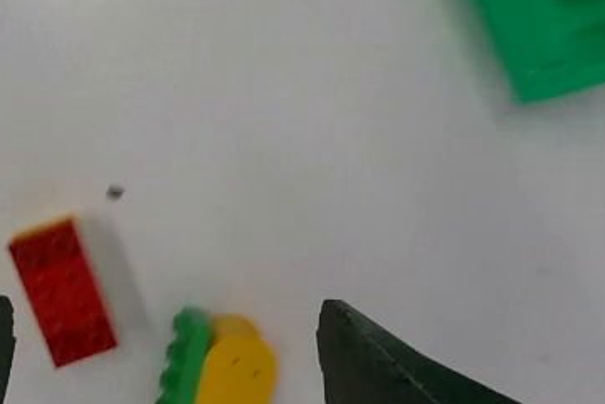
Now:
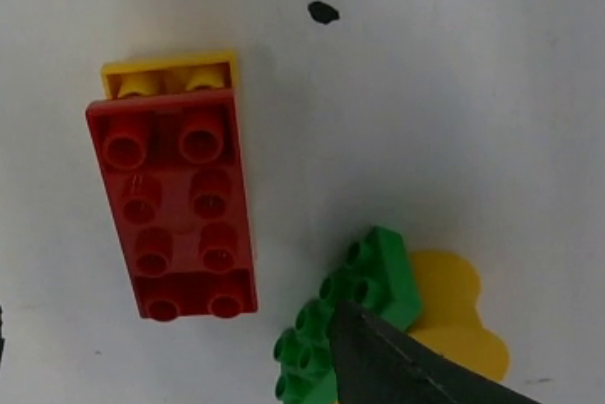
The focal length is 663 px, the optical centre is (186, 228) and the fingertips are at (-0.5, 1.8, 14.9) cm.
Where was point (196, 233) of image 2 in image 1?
[74, 303]
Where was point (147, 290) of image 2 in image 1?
[54, 343]
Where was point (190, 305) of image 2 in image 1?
[80, 349]
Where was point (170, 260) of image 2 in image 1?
[64, 322]
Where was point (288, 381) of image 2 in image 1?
[161, 403]
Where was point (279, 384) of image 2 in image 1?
out of view
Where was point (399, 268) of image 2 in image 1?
[206, 326]
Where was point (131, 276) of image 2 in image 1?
[45, 337]
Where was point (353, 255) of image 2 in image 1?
[178, 325]
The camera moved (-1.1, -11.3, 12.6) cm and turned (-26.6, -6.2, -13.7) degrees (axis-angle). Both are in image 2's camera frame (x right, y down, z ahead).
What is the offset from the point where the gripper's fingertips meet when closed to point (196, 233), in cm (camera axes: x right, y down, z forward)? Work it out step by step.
Same point in image 1: (74, 303)
Lens distortion: small
With the camera's turn undone = (74, 303) rotated by (26.6, 6.2, 13.7) degrees = (166, -34)
Parallax in y = -34 - 233 = -267 px
Pixels from centre = -34 - 228 = -262 px
Depth = (focal length · move down - pixels from centre · move ahead) / parallax = (663 · (-11.3) - (-262) · 12.6) / (-267) = (-7491.9 - (-3301.2)) / (-267) = -4190.7 / (-267) = 15.7 cm
Right of the camera = (x - centre x) · depth / focal length = (196 - 186) · 15.7 / 663 = 0.2 cm
Down from the camera = (y - centre y) · depth / focal length = (233 - 228) · 15.7 / 663 = 0.1 cm
From the fingertips = (right, down, depth) - fingertips = (0.2, 0.1, 15.7) - (-0.5, 1.8, 14.9) = (0.7, -1.7, 0.8) cm
Between the fingers? no
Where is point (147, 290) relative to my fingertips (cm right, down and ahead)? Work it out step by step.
Same point in image 1: (54, 343)
Lens distortion: small
With the camera's turn undone = (54, 343) rotated by (26.6, 6.2, 13.7) degrees = (138, 4)
Parallax in y = 4 - 290 = -286 px
Pixels from centre = 4 - 228 = -224 px
Depth = (focal length · move down - pixels from centre · move ahead) / parallax = (663 · (-11.3) - (-224) · 12.6) / (-286) = (-7491.9 - (-2822.4)) / (-286) = -4669.5 / (-286) = 16.3 cm
Right of the camera = (x - centre x) · depth / focal length = (147 - 186) · 16.3 / 663 = -1.0 cm
Down from the camera = (y - centre y) · depth / focal length = (290 - 228) · 16.3 / 663 = 1.5 cm
From the fingertips = (right, down, depth) - fingertips = (-1.0, 1.5, 16.3) - (-0.5, 1.8, 14.9) = (-0.5, -0.3, 1.4) cm
Between the fingers? maybe
